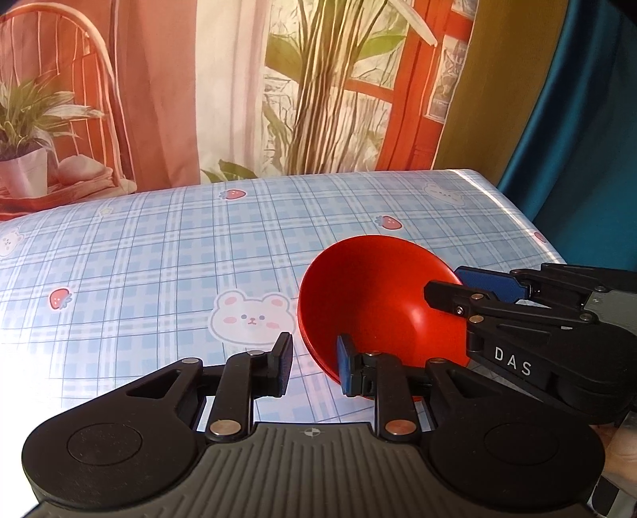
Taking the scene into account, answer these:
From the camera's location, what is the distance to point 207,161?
427 mm

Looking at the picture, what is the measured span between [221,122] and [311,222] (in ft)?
0.717

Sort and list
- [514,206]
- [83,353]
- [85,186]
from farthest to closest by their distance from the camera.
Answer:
[514,206]
[85,186]
[83,353]

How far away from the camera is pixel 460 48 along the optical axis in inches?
12.91

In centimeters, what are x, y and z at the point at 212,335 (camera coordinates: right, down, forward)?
(-7.7, 5.2, 21.7)

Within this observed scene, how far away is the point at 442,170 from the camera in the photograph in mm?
487

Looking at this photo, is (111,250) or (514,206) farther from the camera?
(514,206)

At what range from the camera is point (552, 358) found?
77mm

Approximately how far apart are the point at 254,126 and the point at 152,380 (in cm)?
40.7

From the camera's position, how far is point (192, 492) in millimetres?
38

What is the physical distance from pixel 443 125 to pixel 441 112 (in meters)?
0.026

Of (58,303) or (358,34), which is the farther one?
(358,34)

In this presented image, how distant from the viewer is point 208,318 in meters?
0.225

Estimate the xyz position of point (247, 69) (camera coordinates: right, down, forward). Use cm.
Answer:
(-8.9, -26.9, 33.2)

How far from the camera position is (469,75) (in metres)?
0.383

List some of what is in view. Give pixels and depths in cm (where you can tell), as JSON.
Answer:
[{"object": "blue checked tablecloth", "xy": [159, 259], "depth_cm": 25.8}, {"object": "teal curtain", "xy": [577, 139]}, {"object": "red bowl", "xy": [378, 295], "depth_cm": 20.6}]

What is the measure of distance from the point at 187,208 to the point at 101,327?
0.167 metres

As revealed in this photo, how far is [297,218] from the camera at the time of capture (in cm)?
32.2
